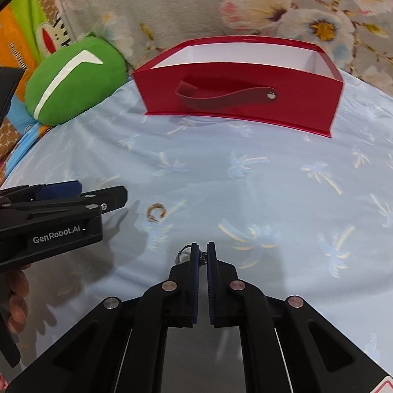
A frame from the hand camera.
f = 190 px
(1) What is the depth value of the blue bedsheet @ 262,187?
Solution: 6.9 in
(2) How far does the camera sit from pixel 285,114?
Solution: 8.9 in
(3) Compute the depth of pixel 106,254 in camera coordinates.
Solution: 6.0 in
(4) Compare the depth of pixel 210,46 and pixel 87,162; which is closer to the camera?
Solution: Pixel 87,162
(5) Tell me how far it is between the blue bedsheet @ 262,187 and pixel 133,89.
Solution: 16.6 in
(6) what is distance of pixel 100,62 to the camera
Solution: 16.1 in
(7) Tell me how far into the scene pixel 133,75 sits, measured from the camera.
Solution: 10.2 in
